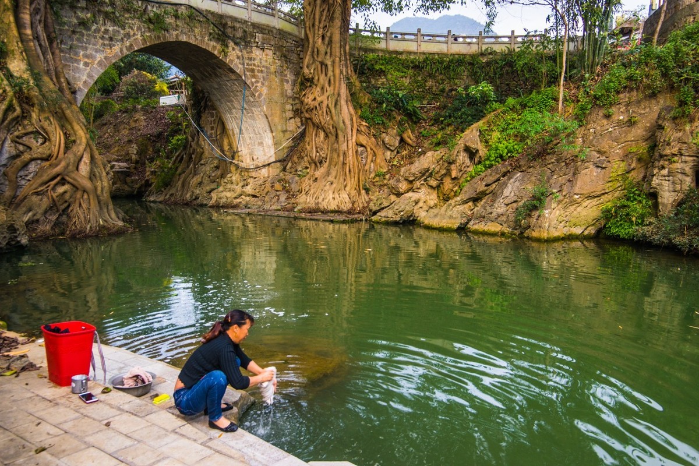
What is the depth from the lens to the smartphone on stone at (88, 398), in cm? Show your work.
Edge pixels: (79, 397), (97, 397)
Real size parallel to the image plane: about 13.6 cm
Size in pixels = 97 - 79 = 18 px
Focal length: about 520 px
Distance = focal length * real size / size in pixels = 520 * 13.6 / 18 = 392.9 cm
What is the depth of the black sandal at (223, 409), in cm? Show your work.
Edge pixels: (203, 413), (232, 405)
Real size parallel to the image plane: about 23.6 cm
Size in pixels = sqrt((232 - 203)^2 + (413 - 405)^2) = 30 px
Distance = focal length * real size / size in pixels = 520 * 23.6 / 30 = 409.1 cm
